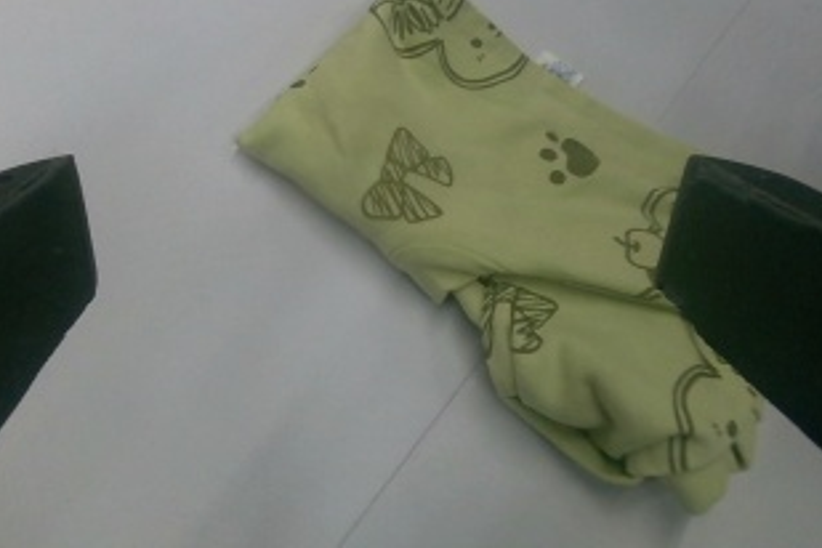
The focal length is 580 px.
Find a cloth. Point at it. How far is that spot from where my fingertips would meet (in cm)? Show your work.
Where the fingertips would meet: pixel (360, 204), depth: about 10.8 cm
Cloth: pixel (501, 182), depth: about 24.0 cm
Ahead = object depth - fingertip depth = 24.0 - 10.8 = 13.2 cm
Right of the fingertips: about 6.4 cm
Down from the fingertips: about -1.5 cm
Total distance = sqrt(ahead^2 + right^2 + down^2) = sqrt(13.2^2 + 6.4^2 + (-1.5)^2) = 14.7 cm
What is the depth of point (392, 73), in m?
0.260
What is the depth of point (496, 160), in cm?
24.6
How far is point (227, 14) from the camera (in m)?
0.299
